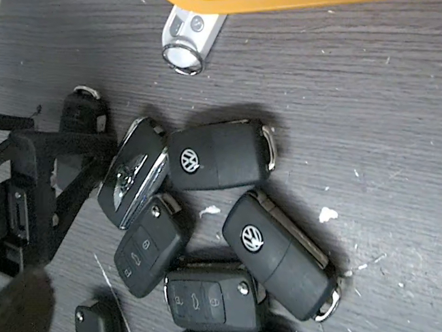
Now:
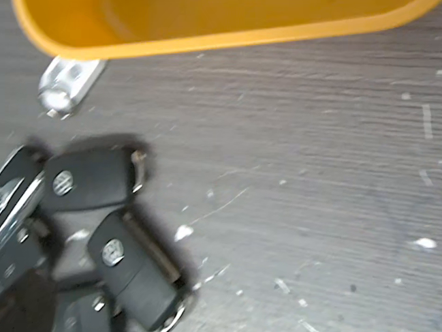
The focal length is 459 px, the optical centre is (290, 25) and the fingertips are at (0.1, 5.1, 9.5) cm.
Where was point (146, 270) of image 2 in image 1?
[291, 254]
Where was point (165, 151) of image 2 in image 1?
[298, 125]
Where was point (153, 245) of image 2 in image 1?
[293, 227]
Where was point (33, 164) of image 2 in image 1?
[156, 138]
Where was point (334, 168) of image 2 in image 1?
out of view
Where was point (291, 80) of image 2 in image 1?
out of view
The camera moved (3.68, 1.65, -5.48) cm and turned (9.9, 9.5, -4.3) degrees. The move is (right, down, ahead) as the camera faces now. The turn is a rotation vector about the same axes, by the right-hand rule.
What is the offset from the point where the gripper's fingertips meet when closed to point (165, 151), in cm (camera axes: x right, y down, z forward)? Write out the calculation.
Match in image 1: (298, 125)
Lens distortion: small
With the camera's turn undone = (298, 125) rotated by (-9.9, -9.5, 4.3) degrees = (208, 212)
Disparity in y = 212 - 151 = 61 px
Pixels from centre = 212 - 25 = 187 px
Depth = (focal length * move down - pixels from centre * move ahead) / disparity = (459 * 1.65 - 187 * (-5.48)) / 61 = (757.35 - (-1024.76)) / 61 = 1782.11 / 61 = 29.2 cm
Right of the camera: about -7.9 cm
Down from the camera: about 7.5 cm
Offset = (right, down, depth) - fingertips = (-7.9, 7.5, 29.2) - (0.1, 5.1, 9.5) = (-8.0, 2.4, 19.7) cm
Would closing now pinch that exact spot? no
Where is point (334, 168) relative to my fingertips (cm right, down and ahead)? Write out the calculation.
Match in image 1: out of view, so can't triangulate
Estimated depth: about 25.2 cm
Right of the camera: about 2.4 cm
Down from the camera: about 7.3 cm
Offset = (right, down, depth) - fingertips = (2.4, 7.3, 25.2) - (0.1, 5.1, 9.5) = (2.3, 2.2, 15.7) cm
Would closing now pinch that exact spot? no
